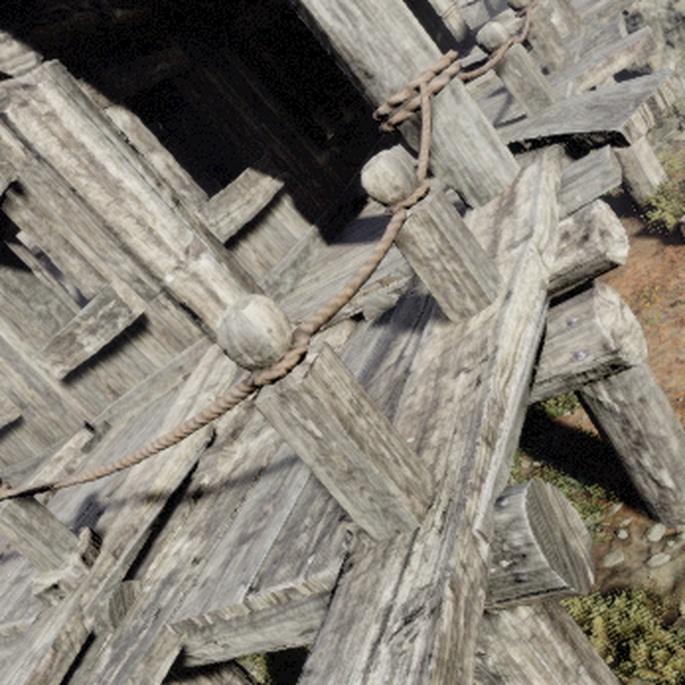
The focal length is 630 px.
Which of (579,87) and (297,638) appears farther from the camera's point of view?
(579,87)

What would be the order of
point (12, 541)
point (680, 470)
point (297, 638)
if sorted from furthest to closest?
point (680, 470) → point (12, 541) → point (297, 638)

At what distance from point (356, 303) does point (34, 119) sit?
235 cm

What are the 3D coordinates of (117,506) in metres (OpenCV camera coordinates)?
(-1.34, 0.98, 3.60)

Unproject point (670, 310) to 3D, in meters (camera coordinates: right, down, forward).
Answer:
(3.08, -0.25, 6.17)

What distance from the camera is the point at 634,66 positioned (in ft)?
34.7

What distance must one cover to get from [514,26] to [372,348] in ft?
31.2

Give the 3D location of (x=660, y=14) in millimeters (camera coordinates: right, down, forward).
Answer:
(4519, -4556, 10040)

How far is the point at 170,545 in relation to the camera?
126 inches

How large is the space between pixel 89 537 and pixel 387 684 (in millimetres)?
2410

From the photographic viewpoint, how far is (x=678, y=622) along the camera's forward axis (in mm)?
3606

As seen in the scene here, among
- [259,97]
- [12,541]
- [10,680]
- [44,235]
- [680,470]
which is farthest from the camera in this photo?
[259,97]

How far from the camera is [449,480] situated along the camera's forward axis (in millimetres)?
1821

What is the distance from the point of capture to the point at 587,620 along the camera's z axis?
4.04 m

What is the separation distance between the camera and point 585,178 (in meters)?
3.59

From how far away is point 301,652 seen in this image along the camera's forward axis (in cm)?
547

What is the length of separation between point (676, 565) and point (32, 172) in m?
5.11

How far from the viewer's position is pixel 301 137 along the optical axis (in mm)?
6790

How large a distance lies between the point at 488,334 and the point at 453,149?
156cm

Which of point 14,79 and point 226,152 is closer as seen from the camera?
point 14,79

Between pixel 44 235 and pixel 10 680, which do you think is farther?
pixel 44 235

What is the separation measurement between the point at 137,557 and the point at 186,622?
109 cm

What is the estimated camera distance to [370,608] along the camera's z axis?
1621 mm
